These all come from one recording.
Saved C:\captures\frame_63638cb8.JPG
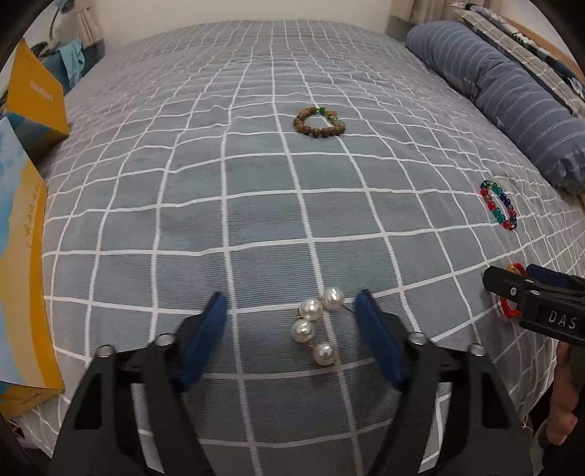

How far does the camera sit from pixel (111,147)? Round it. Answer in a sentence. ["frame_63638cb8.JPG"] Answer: The picture puts pixel (111,147) at a depth of 17 centimeters.
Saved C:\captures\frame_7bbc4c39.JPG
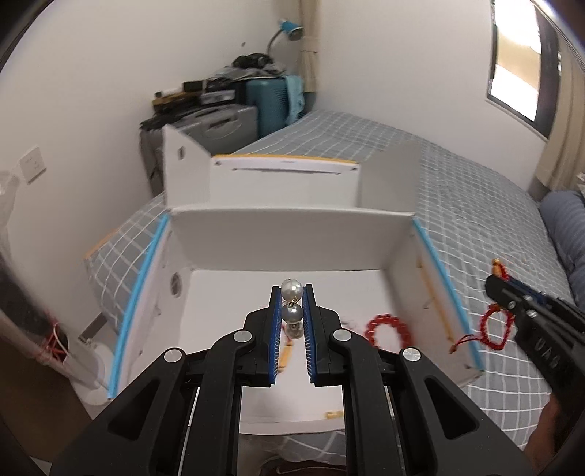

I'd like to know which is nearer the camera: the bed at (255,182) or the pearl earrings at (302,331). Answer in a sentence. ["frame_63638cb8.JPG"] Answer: Of the bed at (255,182) and the pearl earrings at (302,331), the shallower in depth is the pearl earrings.
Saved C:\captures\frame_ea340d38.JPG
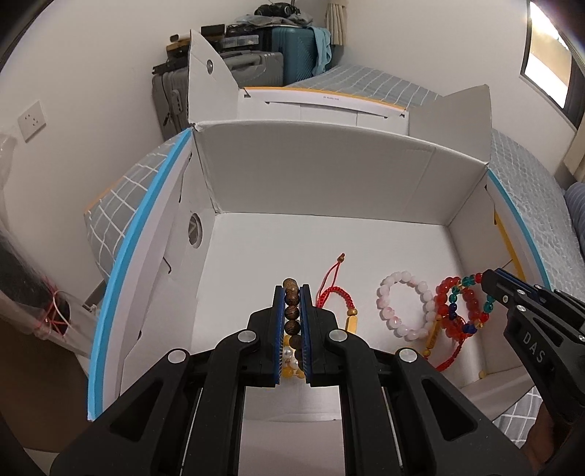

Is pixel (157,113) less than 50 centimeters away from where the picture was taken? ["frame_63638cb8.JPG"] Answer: Yes
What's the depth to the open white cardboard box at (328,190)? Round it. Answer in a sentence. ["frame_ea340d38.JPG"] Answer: The open white cardboard box at (328,190) is at a depth of 23 centimeters.
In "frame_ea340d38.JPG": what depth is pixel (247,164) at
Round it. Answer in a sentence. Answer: The distance from the camera to pixel (247,164) is 21 centimeters.
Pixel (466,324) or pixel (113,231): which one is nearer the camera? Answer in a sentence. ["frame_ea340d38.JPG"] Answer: Out of pixel (466,324) and pixel (113,231), closest to the camera is pixel (466,324).
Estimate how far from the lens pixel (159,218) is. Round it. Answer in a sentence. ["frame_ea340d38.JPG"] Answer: Seen from the camera, pixel (159,218) lies at a depth of 13 centimeters.
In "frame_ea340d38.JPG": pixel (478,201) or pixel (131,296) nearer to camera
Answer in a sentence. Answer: Comparing how far pixel (478,201) and pixel (131,296) are from the camera, the nearer is pixel (131,296).
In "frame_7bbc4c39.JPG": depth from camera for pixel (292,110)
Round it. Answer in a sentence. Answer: The distance from the camera to pixel (292,110) is 98 centimeters.
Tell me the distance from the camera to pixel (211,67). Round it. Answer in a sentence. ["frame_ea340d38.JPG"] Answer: The camera is separated from pixel (211,67) by 20 centimeters.
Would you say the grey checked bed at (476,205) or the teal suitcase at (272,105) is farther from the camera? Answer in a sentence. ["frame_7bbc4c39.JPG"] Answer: Given the grey checked bed at (476,205) and the teal suitcase at (272,105), the farther one from the lens is the teal suitcase.
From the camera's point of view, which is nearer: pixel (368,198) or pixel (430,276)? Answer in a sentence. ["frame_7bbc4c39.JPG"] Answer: Of pixel (368,198) and pixel (430,276), nearest the camera position is pixel (430,276).
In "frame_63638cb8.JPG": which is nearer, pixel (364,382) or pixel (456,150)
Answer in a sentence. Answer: Of pixel (364,382) and pixel (456,150), the lower depth value goes to pixel (364,382).
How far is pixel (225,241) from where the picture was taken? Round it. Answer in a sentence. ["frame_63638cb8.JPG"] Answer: The camera sees pixel (225,241) at a depth of 13 centimeters.
